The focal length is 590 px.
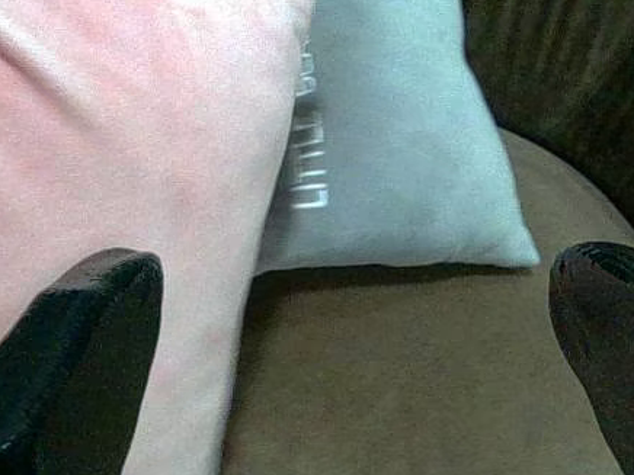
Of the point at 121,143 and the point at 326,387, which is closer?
the point at 121,143

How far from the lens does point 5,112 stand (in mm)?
195

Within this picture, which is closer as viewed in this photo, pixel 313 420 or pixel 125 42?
pixel 125 42

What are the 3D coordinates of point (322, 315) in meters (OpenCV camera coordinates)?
(0.003, 0.061, 0.468)

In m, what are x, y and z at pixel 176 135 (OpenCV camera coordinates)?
(-0.058, -0.042, 0.240)

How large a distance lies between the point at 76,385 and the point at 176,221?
19.0 cm

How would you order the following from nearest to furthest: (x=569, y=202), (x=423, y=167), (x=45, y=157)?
1. (x=45, y=157)
2. (x=423, y=167)
3. (x=569, y=202)

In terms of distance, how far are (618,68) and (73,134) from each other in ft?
2.12

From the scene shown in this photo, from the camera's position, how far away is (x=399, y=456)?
0.44 meters

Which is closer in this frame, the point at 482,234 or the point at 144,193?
the point at 144,193

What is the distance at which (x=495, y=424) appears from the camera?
459 mm

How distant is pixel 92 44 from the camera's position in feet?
0.70

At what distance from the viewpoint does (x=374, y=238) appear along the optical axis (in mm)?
409

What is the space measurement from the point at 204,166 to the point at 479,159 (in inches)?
10.08

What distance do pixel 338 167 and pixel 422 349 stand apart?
6.52 inches

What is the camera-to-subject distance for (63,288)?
79 millimetres

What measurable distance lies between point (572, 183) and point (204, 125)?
0.58 m

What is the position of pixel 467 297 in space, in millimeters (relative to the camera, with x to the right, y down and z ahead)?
(126, 50, 505)

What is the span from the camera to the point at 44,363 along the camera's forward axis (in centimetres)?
6.5

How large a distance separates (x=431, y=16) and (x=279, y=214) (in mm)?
210

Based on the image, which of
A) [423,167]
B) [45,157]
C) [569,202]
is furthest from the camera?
[569,202]

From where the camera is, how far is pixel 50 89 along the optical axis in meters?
0.20

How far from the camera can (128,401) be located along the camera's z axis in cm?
8.7
